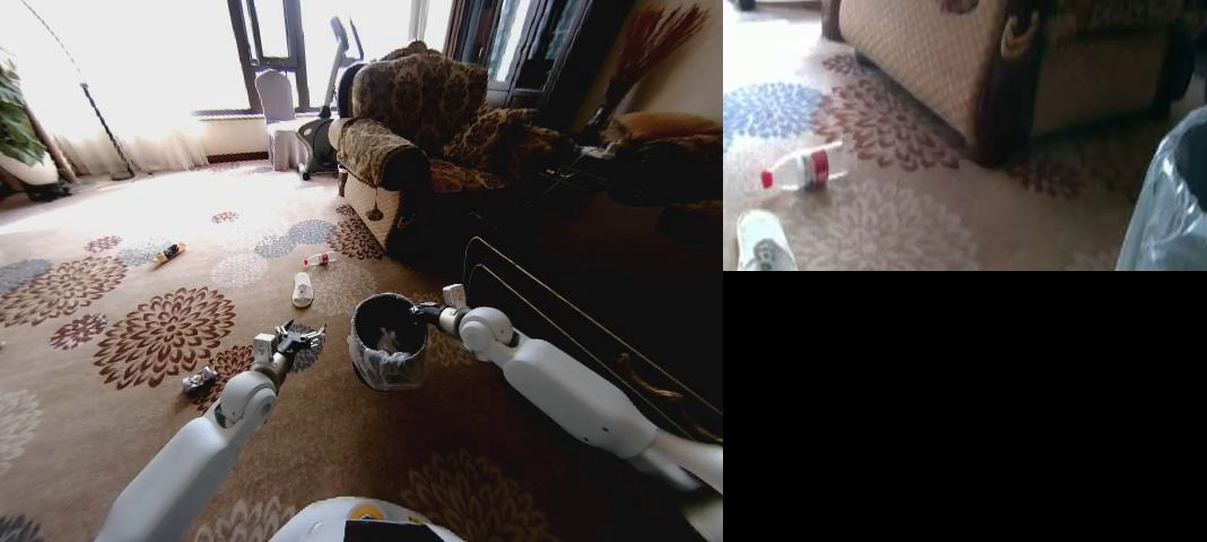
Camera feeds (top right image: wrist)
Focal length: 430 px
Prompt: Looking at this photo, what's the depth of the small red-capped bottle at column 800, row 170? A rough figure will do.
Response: Around 970 millimetres.

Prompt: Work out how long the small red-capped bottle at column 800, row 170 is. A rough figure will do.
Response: Around 206 millimetres.

